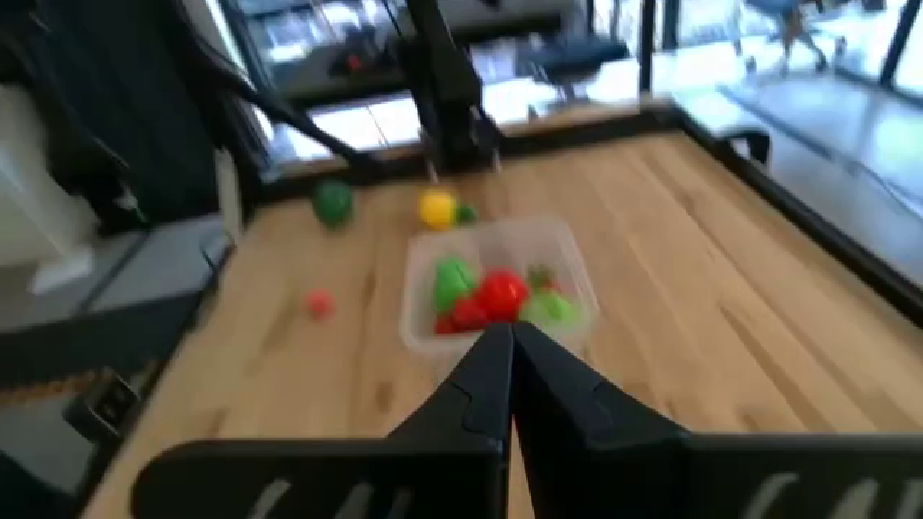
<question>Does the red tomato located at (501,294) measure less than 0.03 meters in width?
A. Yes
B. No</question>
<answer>B</answer>
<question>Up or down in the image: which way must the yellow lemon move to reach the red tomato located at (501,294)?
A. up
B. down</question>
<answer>B</answer>
